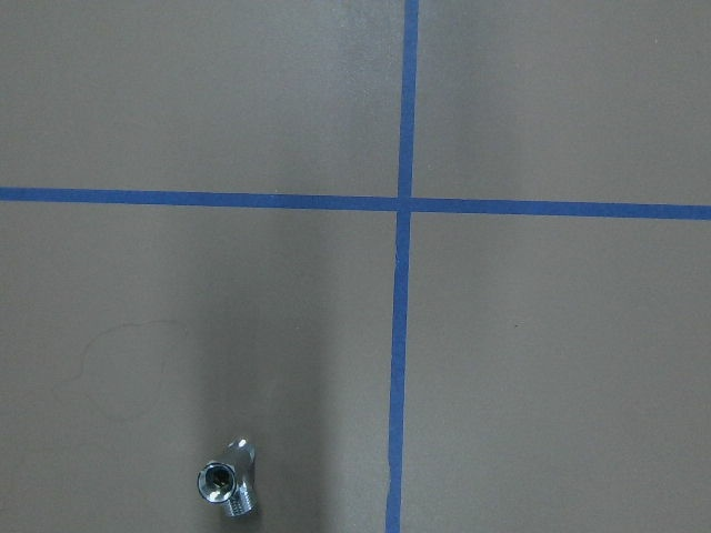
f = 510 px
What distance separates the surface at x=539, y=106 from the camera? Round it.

That's 0.37 m.

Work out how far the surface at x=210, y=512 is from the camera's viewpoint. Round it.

0.37 m or so.

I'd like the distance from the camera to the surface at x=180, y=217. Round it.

Roughly 0.37 m.

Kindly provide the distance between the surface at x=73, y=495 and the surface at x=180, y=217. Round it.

They're about 0.22 m apart.

